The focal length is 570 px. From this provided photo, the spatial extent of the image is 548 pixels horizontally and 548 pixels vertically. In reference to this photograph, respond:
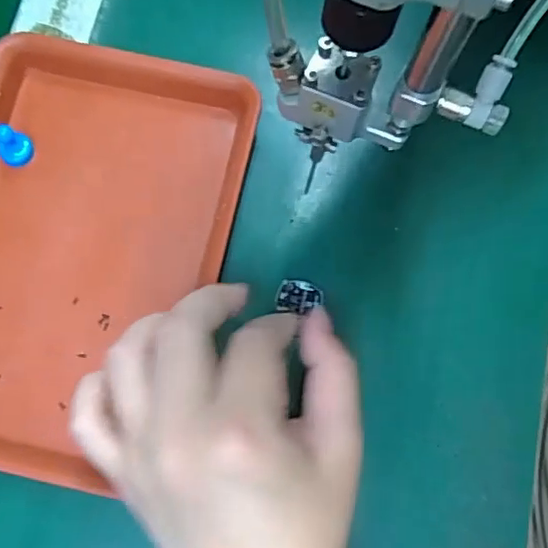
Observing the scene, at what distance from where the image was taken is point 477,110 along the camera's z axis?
197mm

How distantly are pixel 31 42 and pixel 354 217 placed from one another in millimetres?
213

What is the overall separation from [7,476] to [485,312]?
0.864ft

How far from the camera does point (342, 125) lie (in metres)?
0.22

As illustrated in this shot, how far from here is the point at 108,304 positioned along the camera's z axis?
0.31 m

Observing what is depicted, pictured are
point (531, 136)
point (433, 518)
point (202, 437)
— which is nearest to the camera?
point (202, 437)

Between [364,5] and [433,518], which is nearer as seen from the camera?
[364,5]

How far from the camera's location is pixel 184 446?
7.67 inches

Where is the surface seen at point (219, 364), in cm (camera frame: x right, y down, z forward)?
(-2.1, 3.4, 21.2)

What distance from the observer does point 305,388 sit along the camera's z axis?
0.24 meters

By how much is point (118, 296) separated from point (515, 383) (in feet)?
0.72

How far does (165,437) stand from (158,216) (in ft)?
0.50

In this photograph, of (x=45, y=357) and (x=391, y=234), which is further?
(x=391, y=234)

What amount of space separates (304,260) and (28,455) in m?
0.18

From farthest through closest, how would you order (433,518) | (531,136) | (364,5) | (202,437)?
(531,136)
(433,518)
(202,437)
(364,5)

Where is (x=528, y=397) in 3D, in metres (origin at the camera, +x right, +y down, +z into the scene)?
(0.135, 0.066, 0.305)

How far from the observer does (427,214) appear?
327mm

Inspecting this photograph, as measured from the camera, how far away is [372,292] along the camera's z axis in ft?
1.07

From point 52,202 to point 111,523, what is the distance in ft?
0.58

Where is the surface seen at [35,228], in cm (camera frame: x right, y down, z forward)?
(-13.4, -2.5, 31.4)

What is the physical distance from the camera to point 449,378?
0.31m

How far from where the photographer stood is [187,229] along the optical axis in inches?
12.55
